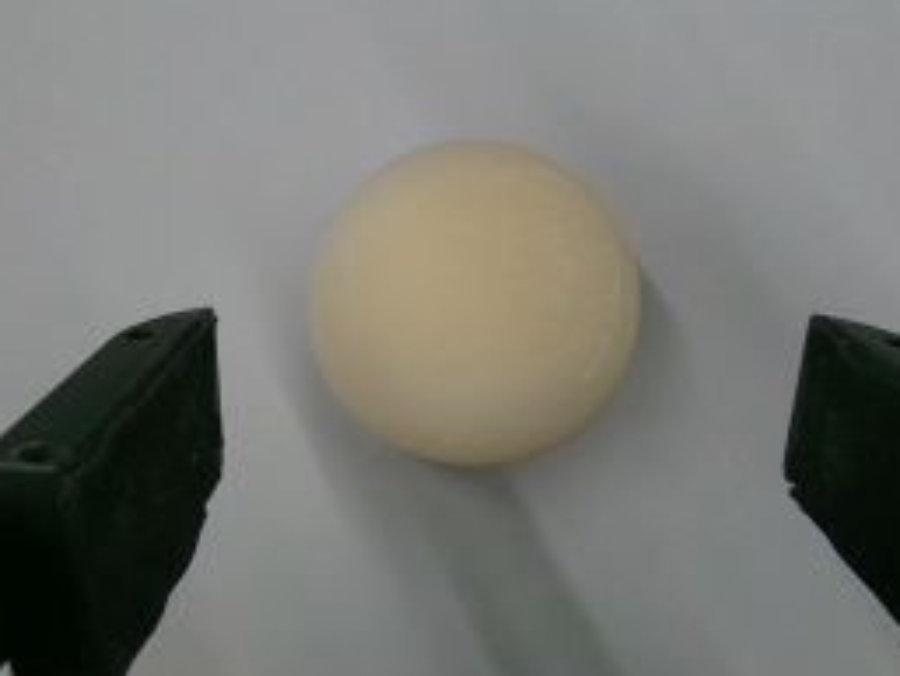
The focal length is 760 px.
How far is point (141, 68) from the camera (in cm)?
19.9
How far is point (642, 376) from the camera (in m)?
0.17
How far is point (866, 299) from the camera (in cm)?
17.7
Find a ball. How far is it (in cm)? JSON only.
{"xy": [474, 309], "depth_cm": 14.3}
